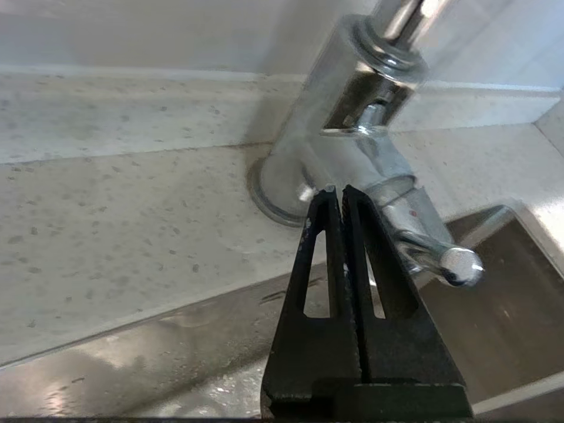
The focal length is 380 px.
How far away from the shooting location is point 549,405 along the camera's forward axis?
13.87 inches

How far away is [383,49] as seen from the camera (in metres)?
0.156

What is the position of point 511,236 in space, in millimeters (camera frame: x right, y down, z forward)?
(231, 25, 371)

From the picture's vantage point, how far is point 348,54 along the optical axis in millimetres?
160

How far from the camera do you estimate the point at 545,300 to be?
13.77 inches

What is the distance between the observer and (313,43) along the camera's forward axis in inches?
9.76

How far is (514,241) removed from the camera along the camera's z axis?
36.9cm

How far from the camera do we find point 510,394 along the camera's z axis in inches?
15.04

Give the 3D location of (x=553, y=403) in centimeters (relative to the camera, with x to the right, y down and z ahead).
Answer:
(26.2, 18.6, 35.0)

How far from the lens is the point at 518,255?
0.367m

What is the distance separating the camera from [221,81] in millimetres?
235
